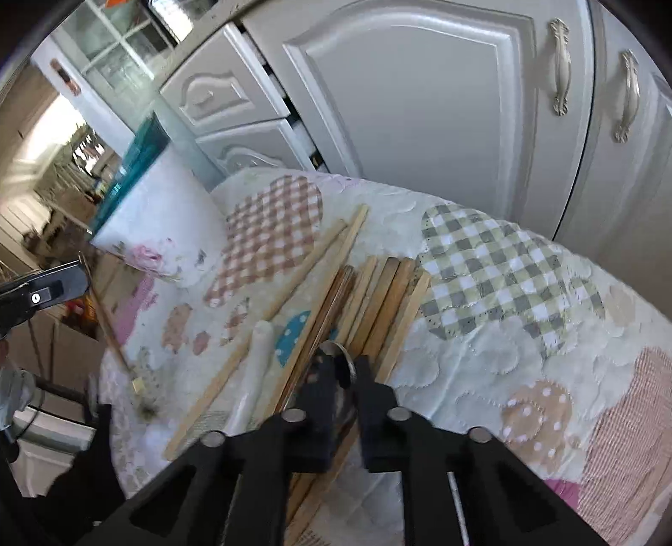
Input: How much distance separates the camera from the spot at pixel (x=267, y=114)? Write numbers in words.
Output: Forty-one centimetres.
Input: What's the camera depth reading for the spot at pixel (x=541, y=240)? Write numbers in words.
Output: Thirteen centimetres.
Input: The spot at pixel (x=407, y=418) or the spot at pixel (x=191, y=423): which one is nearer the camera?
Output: The spot at pixel (x=407, y=418).
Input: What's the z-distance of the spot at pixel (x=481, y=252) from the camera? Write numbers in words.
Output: Fourteen centimetres.
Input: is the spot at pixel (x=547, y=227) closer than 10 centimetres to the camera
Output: Nope.
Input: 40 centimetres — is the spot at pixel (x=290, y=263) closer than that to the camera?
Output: Yep.
